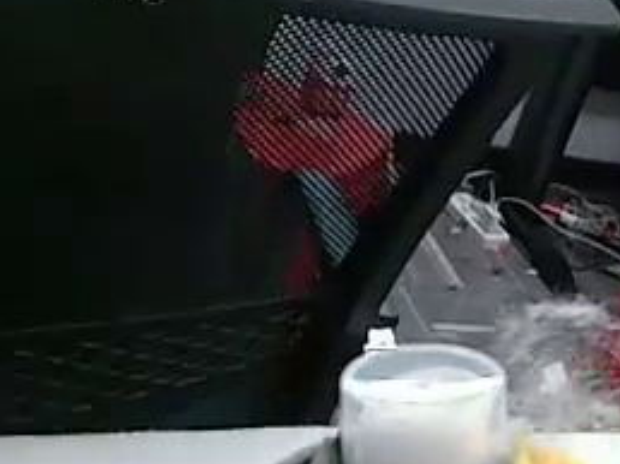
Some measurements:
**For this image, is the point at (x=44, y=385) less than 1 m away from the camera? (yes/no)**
yes

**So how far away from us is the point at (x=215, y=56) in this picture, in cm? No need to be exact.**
55 cm or so.

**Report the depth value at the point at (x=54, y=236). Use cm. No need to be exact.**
62 cm from the camera.

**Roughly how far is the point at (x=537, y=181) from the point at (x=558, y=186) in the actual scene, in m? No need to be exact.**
I get 0.11 m.

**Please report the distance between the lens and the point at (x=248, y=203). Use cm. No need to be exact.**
64 cm from the camera.

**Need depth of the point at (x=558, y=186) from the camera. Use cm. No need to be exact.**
The camera is 248 cm from the point at (x=558, y=186).

